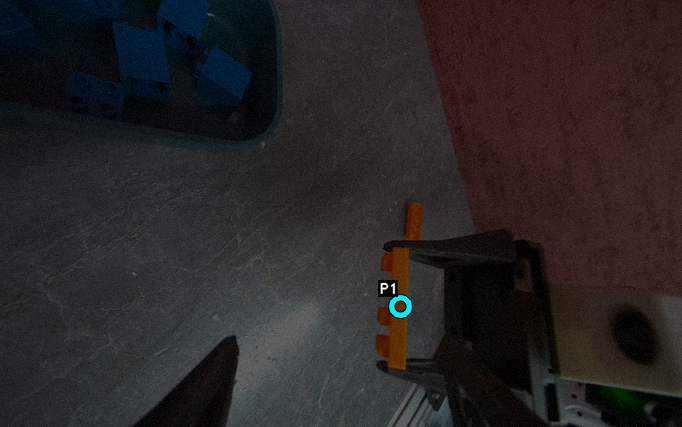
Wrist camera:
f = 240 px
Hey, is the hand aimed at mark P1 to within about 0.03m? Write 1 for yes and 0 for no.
0
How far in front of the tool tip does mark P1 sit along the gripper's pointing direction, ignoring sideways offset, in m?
0.043m
